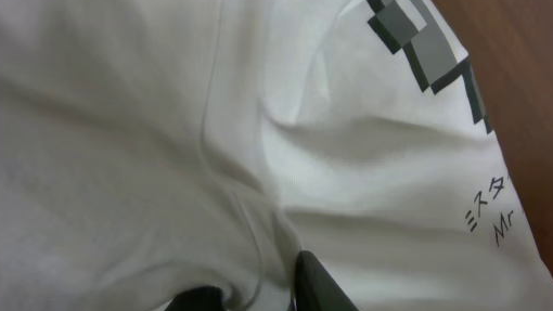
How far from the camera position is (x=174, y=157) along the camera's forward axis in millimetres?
118

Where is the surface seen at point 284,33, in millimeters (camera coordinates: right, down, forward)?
(3, -48, 137)

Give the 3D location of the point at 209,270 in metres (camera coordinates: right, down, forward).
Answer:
(-0.015, 0.027, 0.081)

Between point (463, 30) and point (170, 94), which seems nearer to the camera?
point (170, 94)

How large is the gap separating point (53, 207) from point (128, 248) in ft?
0.08

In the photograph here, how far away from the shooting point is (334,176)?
15.2cm

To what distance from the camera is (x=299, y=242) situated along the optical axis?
14.5 cm

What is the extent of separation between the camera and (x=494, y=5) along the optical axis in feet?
0.80

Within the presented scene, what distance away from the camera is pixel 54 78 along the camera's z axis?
0.10 metres

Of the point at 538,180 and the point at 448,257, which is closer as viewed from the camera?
the point at 448,257

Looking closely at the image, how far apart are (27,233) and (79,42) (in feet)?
0.18

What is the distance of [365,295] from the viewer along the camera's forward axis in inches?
6.63

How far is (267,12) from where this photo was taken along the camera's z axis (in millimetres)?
134

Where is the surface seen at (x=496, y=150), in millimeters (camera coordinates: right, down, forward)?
(127, -3, 207)

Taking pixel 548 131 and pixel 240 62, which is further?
pixel 548 131

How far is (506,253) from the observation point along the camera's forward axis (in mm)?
229

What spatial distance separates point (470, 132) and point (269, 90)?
0.12 metres

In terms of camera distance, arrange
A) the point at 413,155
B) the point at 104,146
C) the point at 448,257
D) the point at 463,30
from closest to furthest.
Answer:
the point at 104,146 → the point at 413,155 → the point at 448,257 → the point at 463,30

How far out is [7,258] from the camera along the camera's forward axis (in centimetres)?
9.1

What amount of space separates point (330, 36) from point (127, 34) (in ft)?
0.28

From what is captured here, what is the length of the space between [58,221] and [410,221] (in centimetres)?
15.7

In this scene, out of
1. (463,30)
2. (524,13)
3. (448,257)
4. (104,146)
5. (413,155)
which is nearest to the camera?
(104,146)
